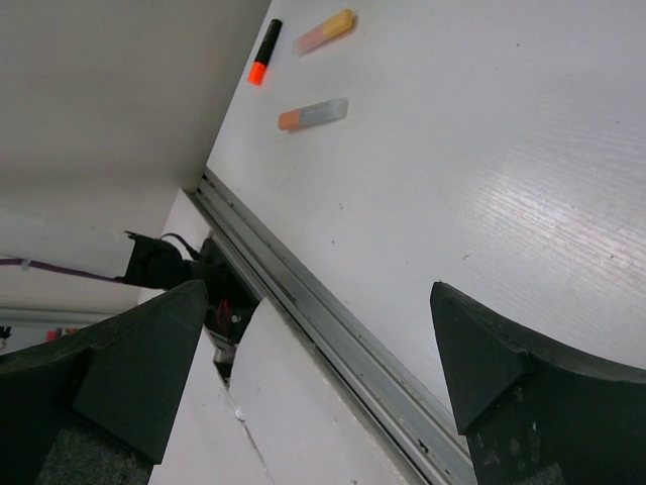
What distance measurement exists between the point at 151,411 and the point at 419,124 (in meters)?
0.343

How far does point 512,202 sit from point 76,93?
668 millimetres

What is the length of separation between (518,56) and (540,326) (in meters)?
0.214

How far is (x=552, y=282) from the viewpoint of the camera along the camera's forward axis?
0.879ft

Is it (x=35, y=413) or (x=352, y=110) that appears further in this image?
(x=352, y=110)

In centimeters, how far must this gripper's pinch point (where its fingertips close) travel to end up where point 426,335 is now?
21.0

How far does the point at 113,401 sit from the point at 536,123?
0.317 metres

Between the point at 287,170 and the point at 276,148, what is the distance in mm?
53

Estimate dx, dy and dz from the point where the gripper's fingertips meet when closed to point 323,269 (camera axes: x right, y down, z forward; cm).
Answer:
(-0.3, 1.4, 29.3)

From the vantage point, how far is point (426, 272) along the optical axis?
0.343 meters

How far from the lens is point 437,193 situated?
0.350m

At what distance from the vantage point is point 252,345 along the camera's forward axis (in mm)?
500

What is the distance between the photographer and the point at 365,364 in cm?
37.9

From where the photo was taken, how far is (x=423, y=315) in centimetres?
33.7

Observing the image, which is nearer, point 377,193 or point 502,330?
point 502,330

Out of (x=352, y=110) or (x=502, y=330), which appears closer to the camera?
(x=502, y=330)

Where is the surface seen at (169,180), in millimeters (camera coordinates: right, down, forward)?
(-315, -115, 765)

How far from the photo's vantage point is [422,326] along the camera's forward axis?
336mm

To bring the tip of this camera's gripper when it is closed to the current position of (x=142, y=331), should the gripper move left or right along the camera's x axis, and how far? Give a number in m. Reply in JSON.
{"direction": "left", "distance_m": 0.043}

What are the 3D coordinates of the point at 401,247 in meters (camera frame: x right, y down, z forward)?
(0.064, 0.007, 0.368)

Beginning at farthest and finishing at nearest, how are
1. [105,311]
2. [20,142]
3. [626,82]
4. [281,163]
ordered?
[105,311] > [20,142] > [281,163] > [626,82]

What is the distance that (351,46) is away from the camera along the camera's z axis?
1.583 ft

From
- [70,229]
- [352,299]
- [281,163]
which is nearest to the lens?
[352,299]

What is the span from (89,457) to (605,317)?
272 mm

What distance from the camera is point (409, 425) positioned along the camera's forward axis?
33.2cm

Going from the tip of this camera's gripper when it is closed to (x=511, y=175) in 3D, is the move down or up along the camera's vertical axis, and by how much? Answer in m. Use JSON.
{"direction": "up", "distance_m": 0.069}

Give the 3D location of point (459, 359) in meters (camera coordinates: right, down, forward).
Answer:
(0.037, 0.035, 0.115)
